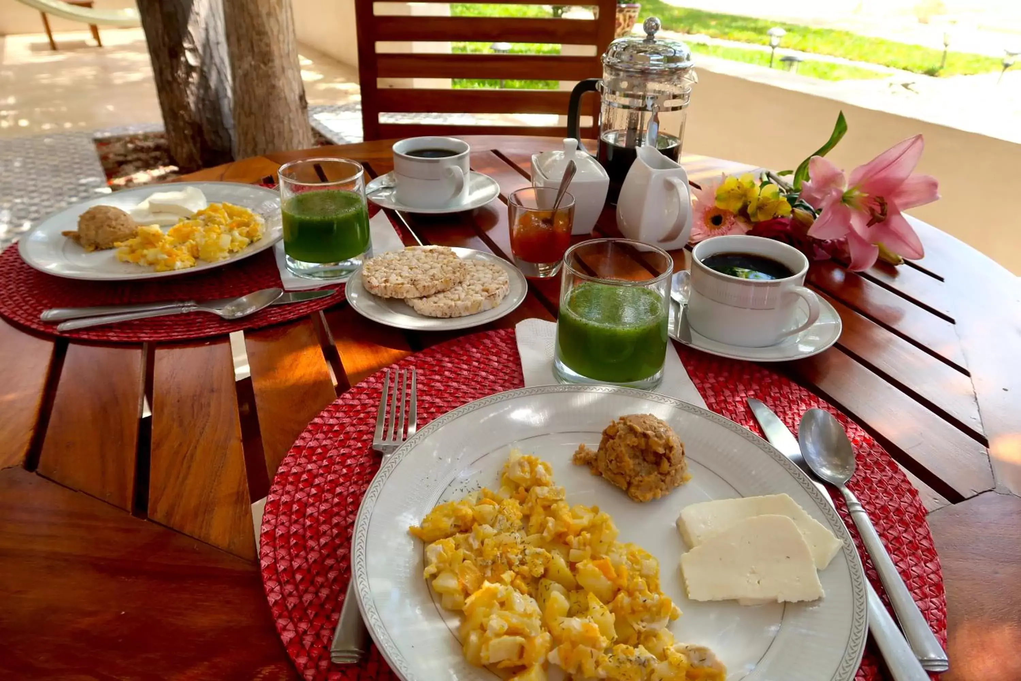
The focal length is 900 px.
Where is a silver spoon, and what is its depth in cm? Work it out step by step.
Pixel: (838, 473)
Opposite edges: (808, 411), (938, 671)
Size in the image = sqrt((938 - 808)^2 + (671 - 411)^2) = 291 px
True size ≈ 17.1 cm
Depth = focal length * true size / size in the image = 900 * 17.1 / 291 = 52.9 cm
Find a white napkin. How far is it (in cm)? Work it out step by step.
Pixel: (543, 362)
Opposite edges: (519, 346), (705, 401)
Size in the image = sqrt((705 - 519)^2 + (401 - 346)^2) = 194 px
True size ≈ 13.7 cm
Depth = focal length * true size / size in the image = 900 * 13.7 / 194 = 63.6 cm
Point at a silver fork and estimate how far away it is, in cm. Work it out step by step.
Pixel: (383, 444)
Opposite edges: (342, 663), (403, 370)
Size in the image = sqrt((403 - 342)^2 + (663 - 370)^2) = 299 px
True size ≈ 18.3 cm
Depth = focal length * true size / size in the image = 900 * 18.3 / 299 = 55.1 cm
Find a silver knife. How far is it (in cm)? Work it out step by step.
Pixel: (161, 305)
Opposite edges: (39, 316), (335, 291)
Size in the image = sqrt((335 - 39)^2 + (316 - 291)^2) = 297 px
True size ≈ 22.0 cm
Depth = focal length * true size / size in the image = 900 * 22.0 / 297 = 66.7 cm
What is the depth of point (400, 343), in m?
0.664
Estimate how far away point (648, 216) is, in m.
0.792
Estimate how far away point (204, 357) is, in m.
0.634
